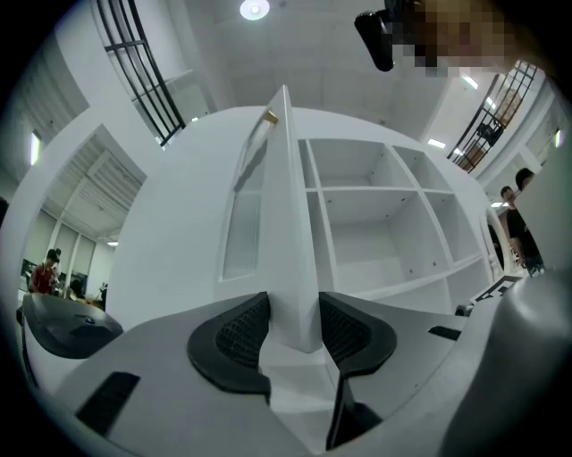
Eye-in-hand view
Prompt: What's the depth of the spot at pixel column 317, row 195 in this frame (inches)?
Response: 15.7 inches

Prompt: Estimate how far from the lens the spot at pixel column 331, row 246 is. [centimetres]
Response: 31.9 centimetres

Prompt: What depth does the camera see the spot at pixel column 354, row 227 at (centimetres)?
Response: 58.7 centimetres

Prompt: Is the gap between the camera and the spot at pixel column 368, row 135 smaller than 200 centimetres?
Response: yep

